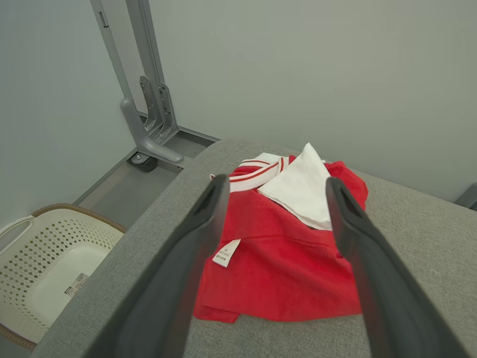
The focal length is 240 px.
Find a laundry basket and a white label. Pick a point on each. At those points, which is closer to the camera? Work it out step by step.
Laundry basket: at (36, 268), depth ≈ 50.8 cm
White label: at (225, 252), depth ≈ 26.2 cm
Comparison: 26.2 < 50.8
Answer: white label
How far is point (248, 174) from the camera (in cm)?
34.1
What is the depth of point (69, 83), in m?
0.476
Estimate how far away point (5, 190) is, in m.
0.430
